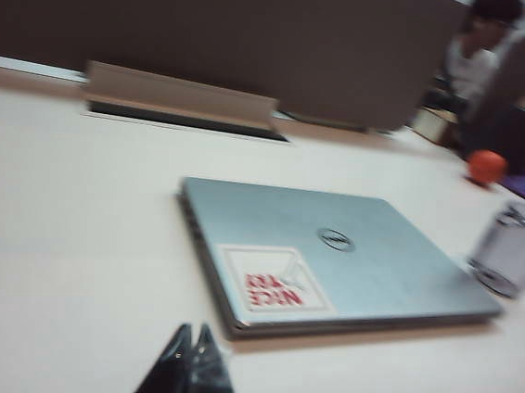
How far forward, along the gripper's axis, is the laptop from the tips of the jaws? (Unit: inches) Return JSON.
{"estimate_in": 10.3}
need to line the fingers up with the laptop, which way, left or right? Return JSON.
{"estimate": "right"}
